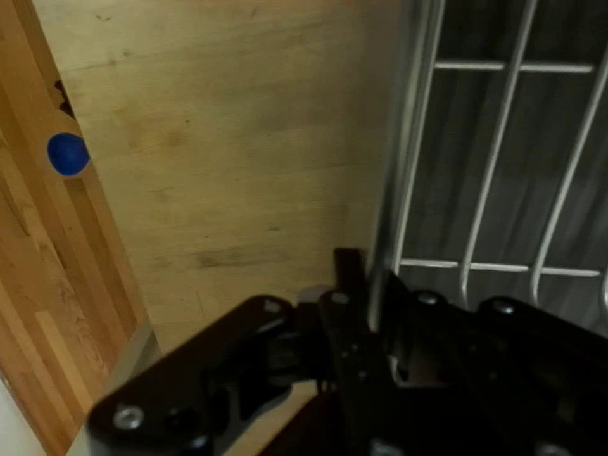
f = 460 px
### For this image, determine the depth of the plate rack at (493, 159). Report lengths in metres. Leave out the unit.
0.203

### Distance of the spot at pixel (28, 220) from the lens, in metres? Leave out the unit.
1.286

### which is deeper the spot at pixel (415, 339) or the spot at pixel (14, 380)
spot at pixel (14, 380)

